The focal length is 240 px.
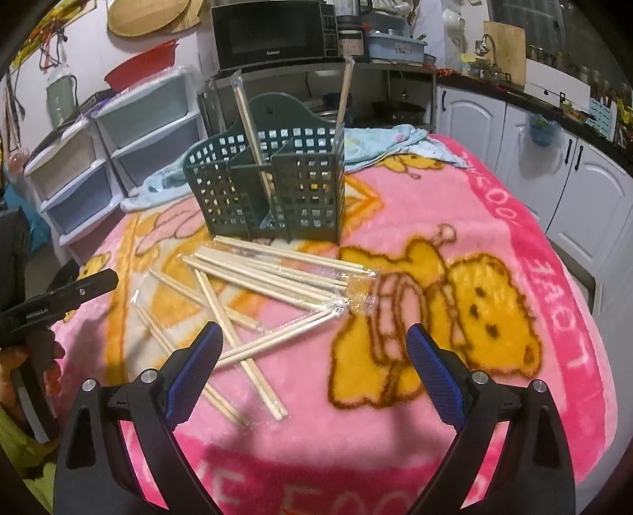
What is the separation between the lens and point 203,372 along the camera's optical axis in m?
0.08

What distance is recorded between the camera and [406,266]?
0.24 metres

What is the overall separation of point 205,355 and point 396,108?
143.3cm

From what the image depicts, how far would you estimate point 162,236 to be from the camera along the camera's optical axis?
1.098 feet

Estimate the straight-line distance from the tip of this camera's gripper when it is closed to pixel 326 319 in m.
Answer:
0.07

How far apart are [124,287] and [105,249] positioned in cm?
17.0

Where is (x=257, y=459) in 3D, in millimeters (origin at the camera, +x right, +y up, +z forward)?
(-39, -139, 124)

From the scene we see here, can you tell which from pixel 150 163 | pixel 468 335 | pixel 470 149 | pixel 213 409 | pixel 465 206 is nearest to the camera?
pixel 213 409

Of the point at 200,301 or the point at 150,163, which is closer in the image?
the point at 200,301

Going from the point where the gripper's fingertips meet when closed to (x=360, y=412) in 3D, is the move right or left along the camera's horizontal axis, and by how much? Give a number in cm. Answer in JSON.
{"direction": "right", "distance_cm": 3.1}

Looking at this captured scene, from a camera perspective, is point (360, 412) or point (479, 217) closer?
point (360, 412)

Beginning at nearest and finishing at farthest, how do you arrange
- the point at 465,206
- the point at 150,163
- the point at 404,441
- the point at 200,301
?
1. the point at 404,441
2. the point at 200,301
3. the point at 465,206
4. the point at 150,163

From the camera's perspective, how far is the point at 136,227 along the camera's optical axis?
0.37 m

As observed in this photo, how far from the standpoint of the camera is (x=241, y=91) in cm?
22.9

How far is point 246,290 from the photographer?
0.780 feet

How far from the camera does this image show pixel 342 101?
0.22m

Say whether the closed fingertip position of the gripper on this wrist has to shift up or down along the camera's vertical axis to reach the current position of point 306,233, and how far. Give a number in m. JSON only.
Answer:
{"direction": "up", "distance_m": 0.068}

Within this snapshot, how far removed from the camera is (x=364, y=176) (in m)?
0.38

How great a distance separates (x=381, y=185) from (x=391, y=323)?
0.24 m

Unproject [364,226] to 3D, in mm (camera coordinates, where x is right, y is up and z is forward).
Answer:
(61, 42, 290)

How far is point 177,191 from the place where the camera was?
1.447ft

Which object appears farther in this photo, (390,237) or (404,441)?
(390,237)

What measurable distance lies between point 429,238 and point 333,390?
0.19 meters

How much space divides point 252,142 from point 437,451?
0.34 m

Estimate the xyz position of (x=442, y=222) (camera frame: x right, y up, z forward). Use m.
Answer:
(0.159, 0.048, 0.270)

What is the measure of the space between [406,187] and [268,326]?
0.948 feet

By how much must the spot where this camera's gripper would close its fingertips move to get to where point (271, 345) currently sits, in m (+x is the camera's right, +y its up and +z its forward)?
(-0.035, -0.030, 0.053)
